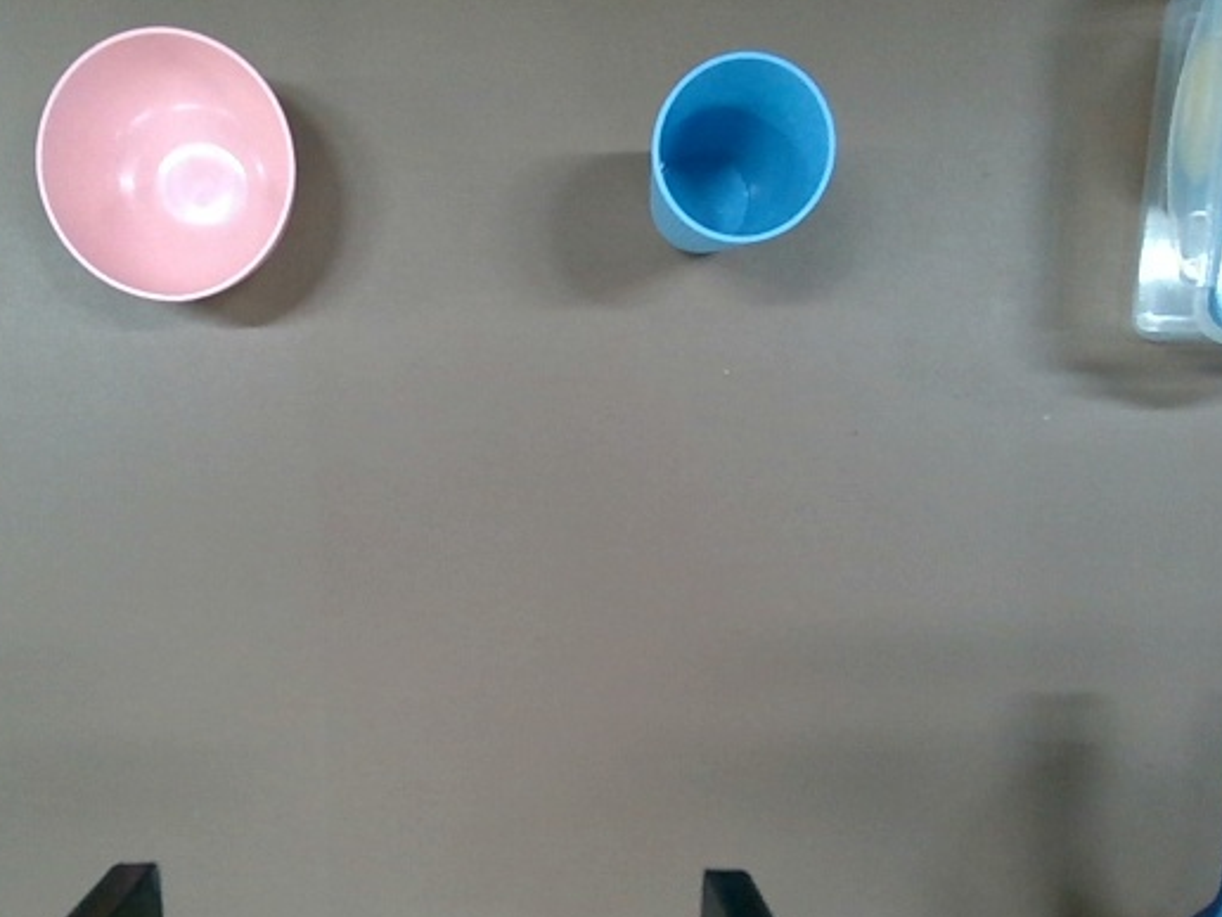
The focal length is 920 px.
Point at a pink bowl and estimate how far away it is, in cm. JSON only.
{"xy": [166, 150], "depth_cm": 51.5}
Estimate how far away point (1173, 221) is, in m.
0.47
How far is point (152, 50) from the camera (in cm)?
47.7
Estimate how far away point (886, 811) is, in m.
0.57
